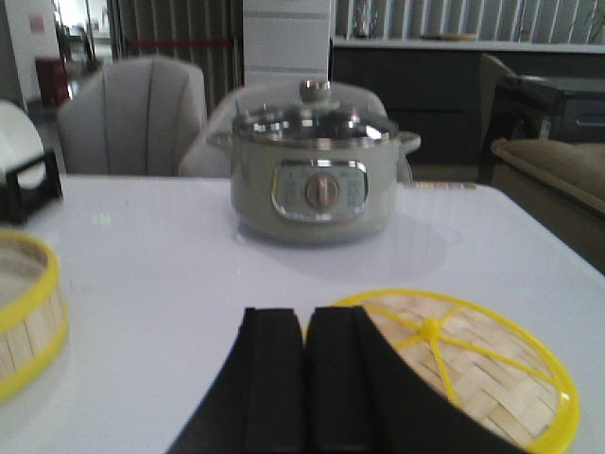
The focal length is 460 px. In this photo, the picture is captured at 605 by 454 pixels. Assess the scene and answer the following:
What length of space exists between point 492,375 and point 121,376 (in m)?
0.298

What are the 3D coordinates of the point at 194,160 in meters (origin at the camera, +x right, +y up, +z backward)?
(-0.215, 0.114, -0.951)

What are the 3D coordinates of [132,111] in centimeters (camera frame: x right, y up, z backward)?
(-53.3, 33.6, -149.8)

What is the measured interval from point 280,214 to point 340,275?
0.110 metres

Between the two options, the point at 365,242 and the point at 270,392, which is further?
the point at 365,242

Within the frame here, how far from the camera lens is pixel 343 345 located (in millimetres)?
102

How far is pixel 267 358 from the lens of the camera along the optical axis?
0.313 feet

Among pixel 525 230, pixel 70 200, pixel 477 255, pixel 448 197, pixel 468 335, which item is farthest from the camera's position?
pixel 448 197

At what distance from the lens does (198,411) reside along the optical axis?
0.080m

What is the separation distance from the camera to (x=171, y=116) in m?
1.455

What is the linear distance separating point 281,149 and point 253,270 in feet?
0.498

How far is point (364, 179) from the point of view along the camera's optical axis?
0.591 meters

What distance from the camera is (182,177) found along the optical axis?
936mm

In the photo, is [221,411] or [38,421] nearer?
[221,411]

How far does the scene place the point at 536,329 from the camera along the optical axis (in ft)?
1.527

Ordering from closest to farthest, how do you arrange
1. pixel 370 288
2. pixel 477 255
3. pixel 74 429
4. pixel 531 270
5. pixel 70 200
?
pixel 74 429 < pixel 370 288 < pixel 531 270 < pixel 477 255 < pixel 70 200

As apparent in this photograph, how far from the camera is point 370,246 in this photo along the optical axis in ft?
2.103

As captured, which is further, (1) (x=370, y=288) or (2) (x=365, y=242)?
(2) (x=365, y=242)

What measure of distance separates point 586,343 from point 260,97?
2.566ft

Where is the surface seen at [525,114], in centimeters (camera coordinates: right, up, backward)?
(91.3, 40.9, -189.9)

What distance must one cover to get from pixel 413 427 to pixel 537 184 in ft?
4.983

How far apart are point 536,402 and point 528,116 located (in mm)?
1780

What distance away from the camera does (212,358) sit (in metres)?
0.415
